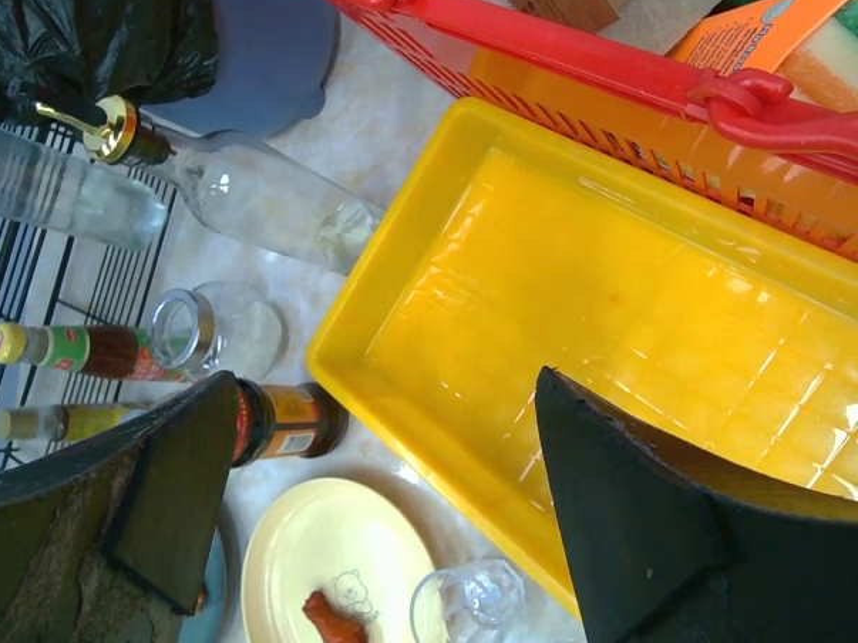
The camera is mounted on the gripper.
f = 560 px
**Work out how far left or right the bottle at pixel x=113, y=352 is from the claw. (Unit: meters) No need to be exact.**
Probably 0.26 meters left.

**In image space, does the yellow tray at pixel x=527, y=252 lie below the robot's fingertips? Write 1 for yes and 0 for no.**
0.

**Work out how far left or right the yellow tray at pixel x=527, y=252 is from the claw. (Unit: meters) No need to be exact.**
Probably 0.10 meters right.

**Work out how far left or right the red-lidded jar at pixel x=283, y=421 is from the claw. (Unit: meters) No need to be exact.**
Probably 0.09 meters left.

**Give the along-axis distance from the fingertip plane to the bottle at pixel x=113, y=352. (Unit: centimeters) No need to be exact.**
The bottle at pixel x=113, y=352 is 22 centimeters ahead.

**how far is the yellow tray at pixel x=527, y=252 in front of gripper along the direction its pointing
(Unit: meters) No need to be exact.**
I'd say 0.23 meters.

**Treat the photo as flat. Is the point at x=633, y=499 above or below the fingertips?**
The point at x=633, y=499 appears below the fingertips in the photo.

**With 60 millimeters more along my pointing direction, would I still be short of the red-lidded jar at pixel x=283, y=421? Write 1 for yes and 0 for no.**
1

